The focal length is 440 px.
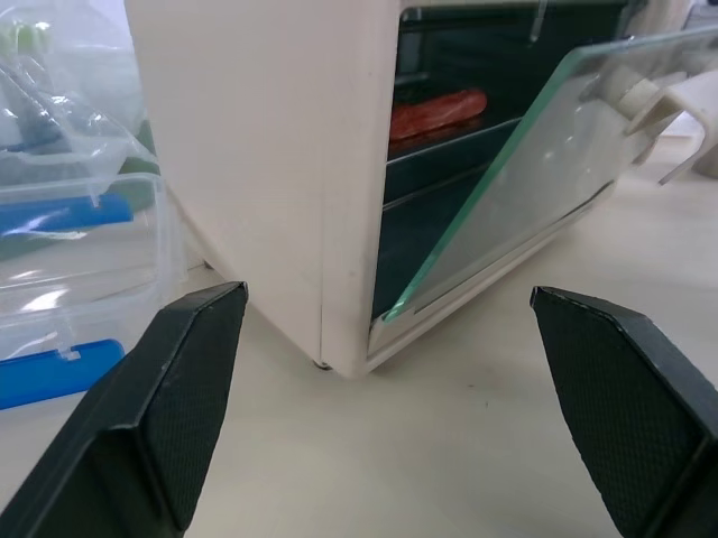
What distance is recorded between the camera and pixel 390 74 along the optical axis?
0.12m

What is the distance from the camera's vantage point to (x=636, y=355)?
0.07 metres

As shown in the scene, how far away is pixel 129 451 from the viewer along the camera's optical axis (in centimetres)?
5.8

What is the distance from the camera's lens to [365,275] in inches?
6.01

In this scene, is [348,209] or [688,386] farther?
[348,209]

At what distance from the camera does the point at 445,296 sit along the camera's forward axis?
19.7cm

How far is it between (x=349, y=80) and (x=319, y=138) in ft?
0.08

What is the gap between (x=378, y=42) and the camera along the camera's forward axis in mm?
111

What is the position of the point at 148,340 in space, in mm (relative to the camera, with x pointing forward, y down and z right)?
(68, 11, -32)

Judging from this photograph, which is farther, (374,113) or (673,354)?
(374,113)

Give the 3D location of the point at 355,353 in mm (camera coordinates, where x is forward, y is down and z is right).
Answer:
(176, 33, -1)

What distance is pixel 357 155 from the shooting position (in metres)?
0.13

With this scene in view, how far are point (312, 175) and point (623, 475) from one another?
11.8 centimetres

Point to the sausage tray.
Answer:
(449, 139)

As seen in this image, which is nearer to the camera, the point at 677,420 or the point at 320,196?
the point at 677,420

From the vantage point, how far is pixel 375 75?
0.379 ft

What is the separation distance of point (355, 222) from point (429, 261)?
37 mm
